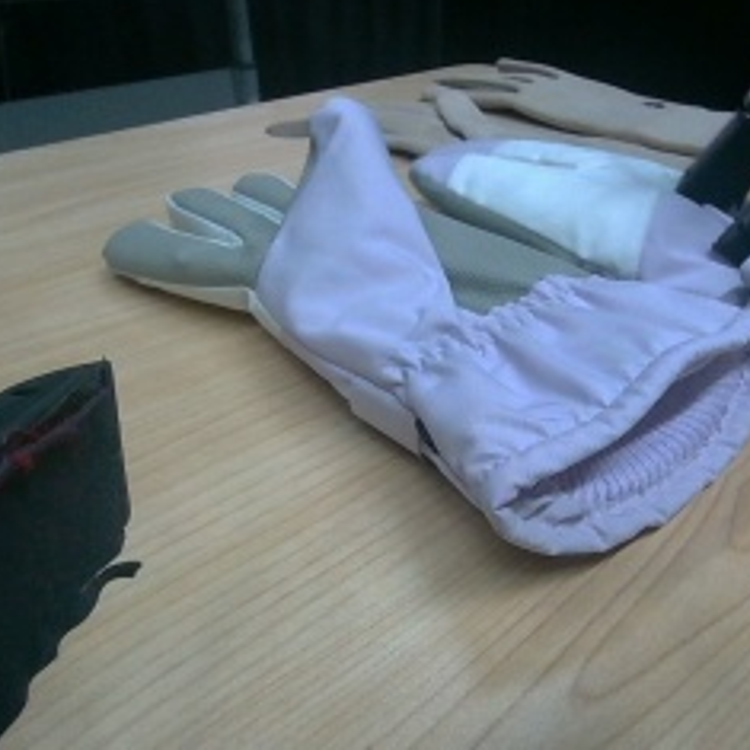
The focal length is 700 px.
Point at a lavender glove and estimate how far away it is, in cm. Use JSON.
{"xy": [576, 400], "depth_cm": 16.8}
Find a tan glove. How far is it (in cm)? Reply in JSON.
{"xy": [569, 103], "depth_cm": 47.6}
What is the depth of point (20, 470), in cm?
6.6
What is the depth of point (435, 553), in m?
0.168
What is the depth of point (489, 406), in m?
0.164
